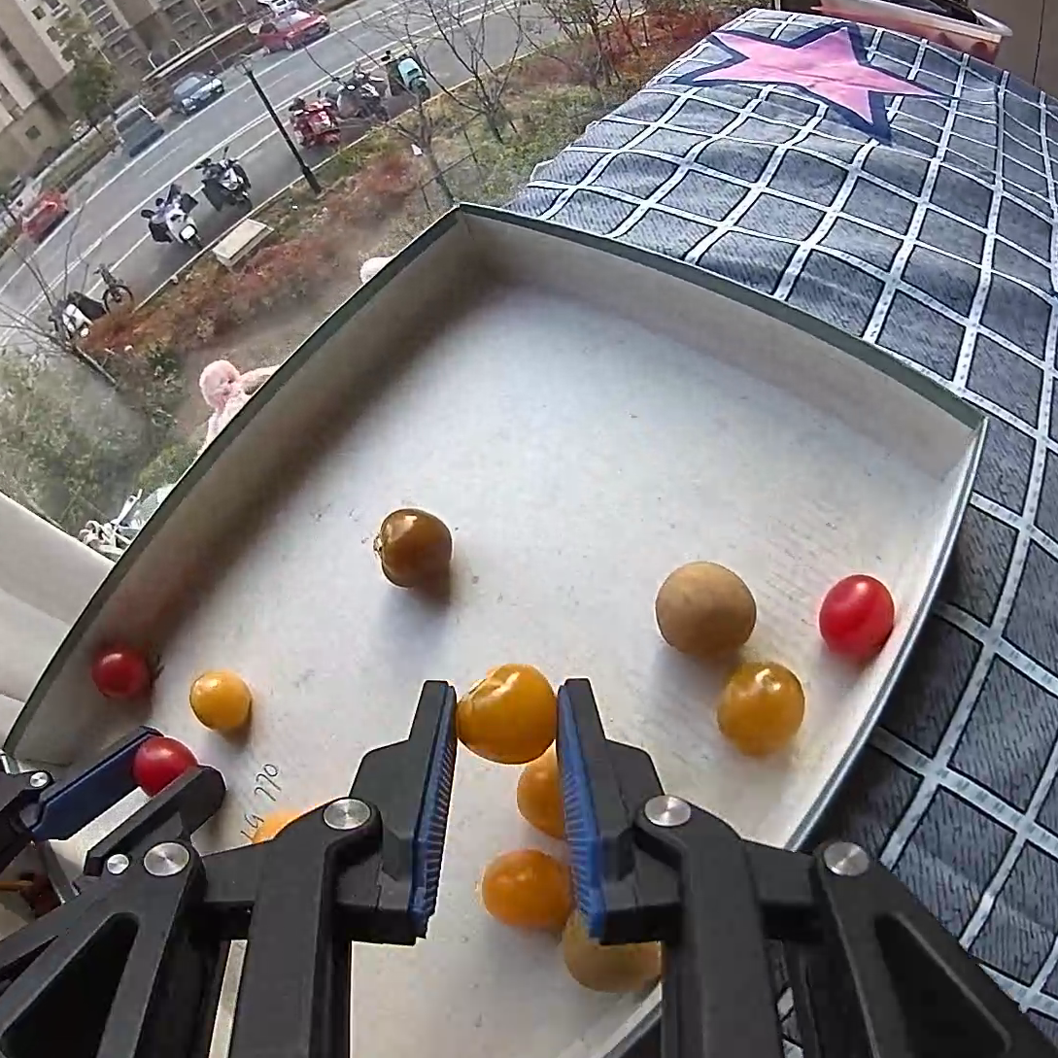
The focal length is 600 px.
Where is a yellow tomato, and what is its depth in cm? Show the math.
Location: (508, 712)
Opposite edges: (506, 665), (506, 763)
Size in pixels = 763 − 665 = 98 px
Real size ≈ 2.0 cm
Distance from the camera = focal length × real size / size in pixels = 600 × 2.0 / 98 = 12.2 cm
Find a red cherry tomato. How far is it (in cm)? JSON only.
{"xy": [119, 668], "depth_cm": 17.9}
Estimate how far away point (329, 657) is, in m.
0.179
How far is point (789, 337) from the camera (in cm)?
16.3
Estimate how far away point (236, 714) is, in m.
0.171
